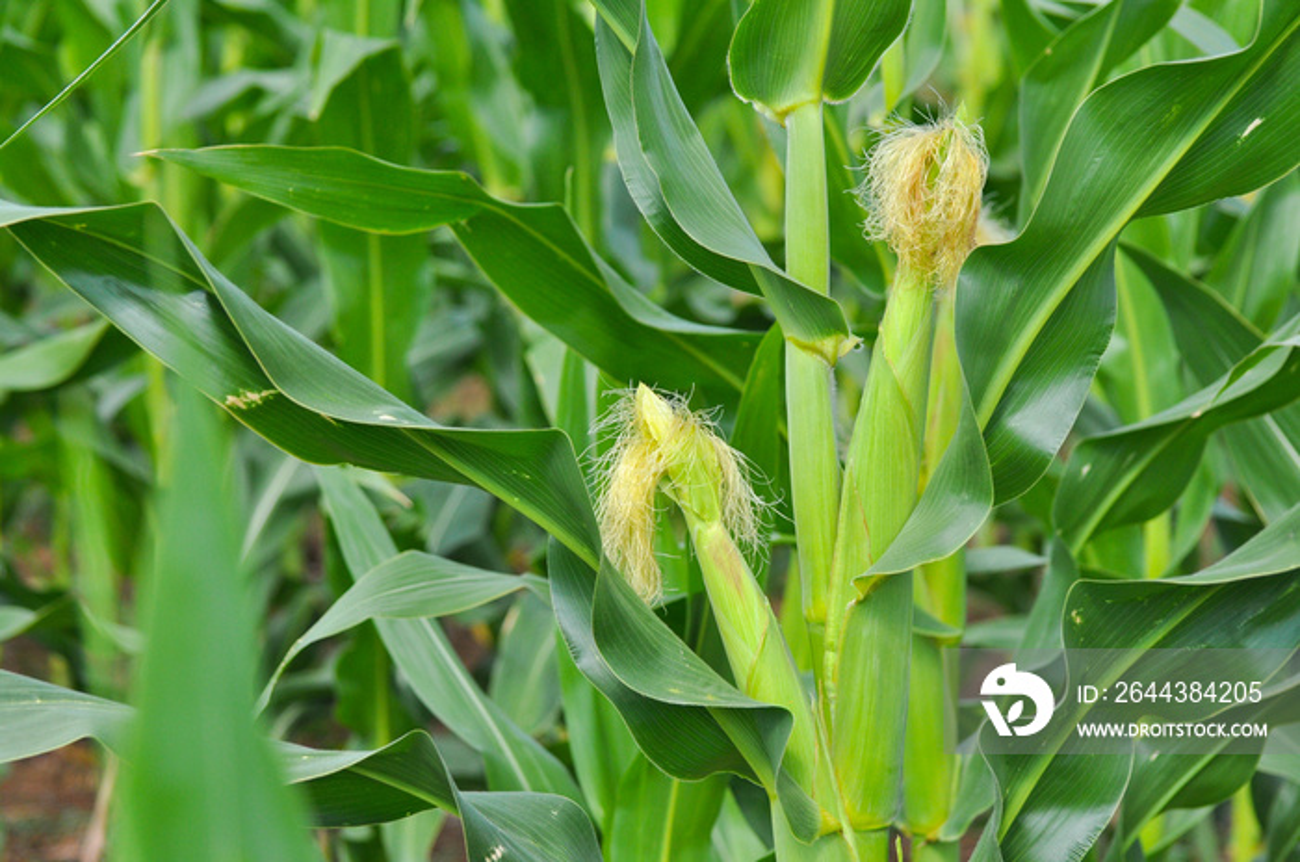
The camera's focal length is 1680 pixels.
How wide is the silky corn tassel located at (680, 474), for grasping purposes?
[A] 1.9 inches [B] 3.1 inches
B
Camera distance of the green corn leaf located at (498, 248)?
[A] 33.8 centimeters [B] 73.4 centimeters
B
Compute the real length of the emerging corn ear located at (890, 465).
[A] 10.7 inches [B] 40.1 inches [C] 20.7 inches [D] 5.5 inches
A
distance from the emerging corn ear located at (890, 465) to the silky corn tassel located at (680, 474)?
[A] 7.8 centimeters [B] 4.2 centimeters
A
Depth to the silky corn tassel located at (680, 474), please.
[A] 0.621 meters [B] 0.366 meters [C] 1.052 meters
A
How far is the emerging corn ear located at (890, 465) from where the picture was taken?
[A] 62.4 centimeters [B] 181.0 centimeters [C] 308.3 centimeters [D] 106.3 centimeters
A
